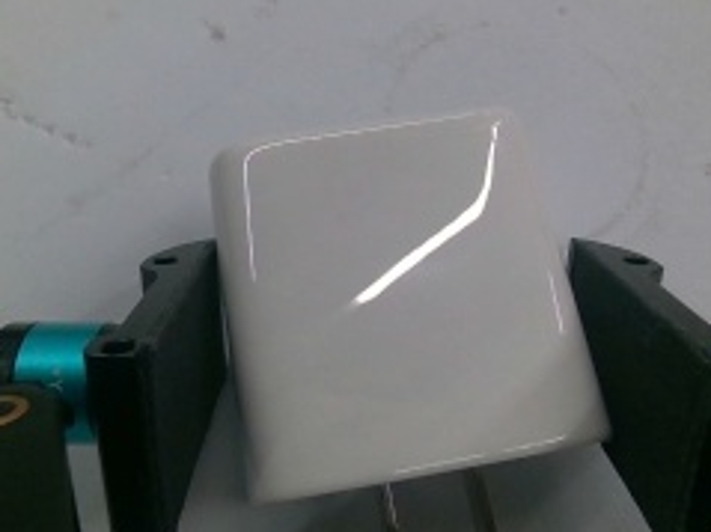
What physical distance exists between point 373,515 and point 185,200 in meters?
0.06

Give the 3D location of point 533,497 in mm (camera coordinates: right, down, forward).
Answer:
(28, 37, 102)

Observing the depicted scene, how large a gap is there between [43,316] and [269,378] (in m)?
0.05

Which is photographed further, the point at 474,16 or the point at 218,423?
the point at 474,16

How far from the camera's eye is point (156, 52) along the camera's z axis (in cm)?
12.7

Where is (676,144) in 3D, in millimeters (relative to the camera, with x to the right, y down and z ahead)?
(62, -23, 126)

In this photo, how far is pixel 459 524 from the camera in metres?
0.10

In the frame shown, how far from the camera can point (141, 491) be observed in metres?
0.07

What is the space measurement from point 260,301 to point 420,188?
2.5cm

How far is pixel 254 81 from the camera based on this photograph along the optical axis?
0.413 ft

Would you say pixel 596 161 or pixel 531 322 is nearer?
pixel 531 322

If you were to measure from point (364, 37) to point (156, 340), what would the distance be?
86mm

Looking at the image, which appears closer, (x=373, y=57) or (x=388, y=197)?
(x=388, y=197)

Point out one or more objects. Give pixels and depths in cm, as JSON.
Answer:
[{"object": "glossy white charger plug", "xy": [397, 313], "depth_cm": 7.9}]

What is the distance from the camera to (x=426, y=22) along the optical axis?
0.436 ft

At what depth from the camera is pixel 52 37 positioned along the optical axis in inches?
4.99

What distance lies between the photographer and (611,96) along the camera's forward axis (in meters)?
0.13

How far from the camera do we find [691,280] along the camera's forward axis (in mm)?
116
